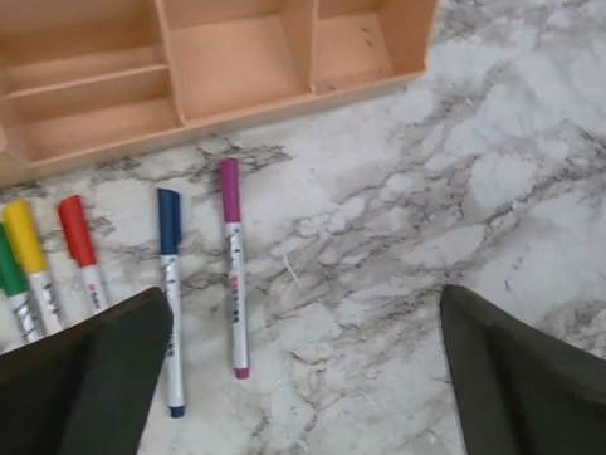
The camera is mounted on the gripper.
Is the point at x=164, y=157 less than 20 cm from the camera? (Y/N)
N

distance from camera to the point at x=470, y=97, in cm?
about 37.9 cm

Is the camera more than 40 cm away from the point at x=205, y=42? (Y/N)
N

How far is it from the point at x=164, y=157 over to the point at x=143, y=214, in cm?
about 3.7 cm

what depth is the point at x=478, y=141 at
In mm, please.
about 380 mm

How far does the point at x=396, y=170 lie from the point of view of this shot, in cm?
about 35.9 cm

